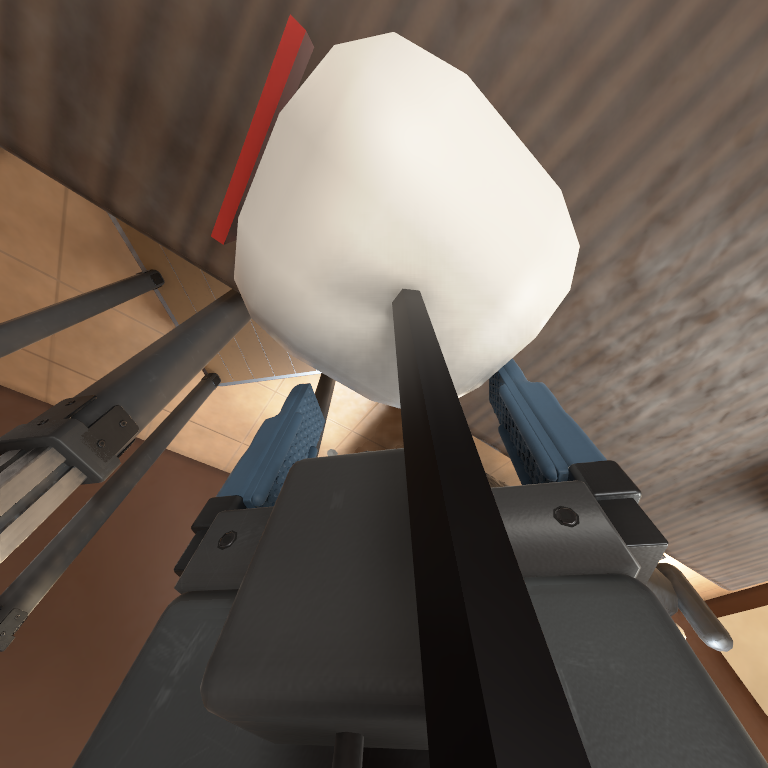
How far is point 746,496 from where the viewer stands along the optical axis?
645 mm

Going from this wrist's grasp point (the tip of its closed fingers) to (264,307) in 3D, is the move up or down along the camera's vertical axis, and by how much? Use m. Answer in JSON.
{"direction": "up", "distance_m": 0.029}

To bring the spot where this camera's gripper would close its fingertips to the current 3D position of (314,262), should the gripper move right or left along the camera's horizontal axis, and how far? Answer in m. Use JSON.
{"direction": "left", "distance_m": 0.028}

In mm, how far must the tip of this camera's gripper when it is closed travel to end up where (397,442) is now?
1497

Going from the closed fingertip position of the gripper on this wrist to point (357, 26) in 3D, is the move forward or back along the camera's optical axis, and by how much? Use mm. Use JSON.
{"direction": "forward", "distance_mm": 89}

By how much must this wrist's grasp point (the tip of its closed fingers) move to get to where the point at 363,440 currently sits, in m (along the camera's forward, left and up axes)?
(1.449, 0.124, -0.315)

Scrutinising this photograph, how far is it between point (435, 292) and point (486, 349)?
29mm

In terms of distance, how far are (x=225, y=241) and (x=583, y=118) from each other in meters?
0.372

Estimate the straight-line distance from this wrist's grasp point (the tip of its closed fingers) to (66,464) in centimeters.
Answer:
27.1

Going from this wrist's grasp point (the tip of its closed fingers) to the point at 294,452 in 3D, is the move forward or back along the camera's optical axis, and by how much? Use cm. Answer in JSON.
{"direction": "back", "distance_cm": 3.0}

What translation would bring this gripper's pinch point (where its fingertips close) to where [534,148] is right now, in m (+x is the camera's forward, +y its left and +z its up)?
(0.136, -0.147, 0.247)

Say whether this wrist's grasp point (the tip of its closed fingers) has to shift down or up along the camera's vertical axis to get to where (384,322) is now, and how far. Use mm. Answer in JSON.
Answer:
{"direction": "up", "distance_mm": 23}

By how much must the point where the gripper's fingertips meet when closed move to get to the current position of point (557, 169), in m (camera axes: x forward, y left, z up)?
(0.146, -0.177, 0.233)

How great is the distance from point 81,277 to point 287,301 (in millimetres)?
1562

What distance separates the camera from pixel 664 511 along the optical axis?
67.7 centimetres

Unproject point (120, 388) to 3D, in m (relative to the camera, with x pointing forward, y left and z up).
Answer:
(0.266, 0.246, -0.004)

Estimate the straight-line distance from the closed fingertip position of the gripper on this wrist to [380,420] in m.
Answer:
1.377

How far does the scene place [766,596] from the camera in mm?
2703

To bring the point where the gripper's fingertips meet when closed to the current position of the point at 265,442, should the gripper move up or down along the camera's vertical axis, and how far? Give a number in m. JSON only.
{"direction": "down", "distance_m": 0.020}

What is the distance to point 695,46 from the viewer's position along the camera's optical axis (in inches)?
10.02
